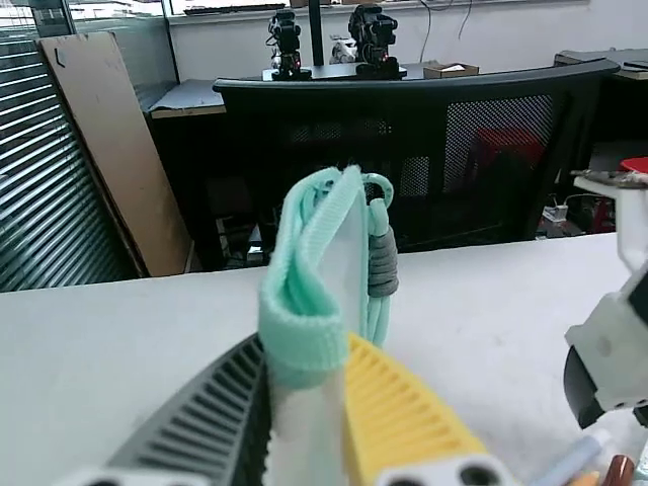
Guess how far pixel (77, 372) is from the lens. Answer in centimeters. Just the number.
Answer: 38.8
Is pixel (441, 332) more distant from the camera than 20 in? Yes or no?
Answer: No.
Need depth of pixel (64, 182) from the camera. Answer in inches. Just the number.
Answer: 33.7
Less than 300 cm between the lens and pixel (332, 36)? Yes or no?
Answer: Yes.
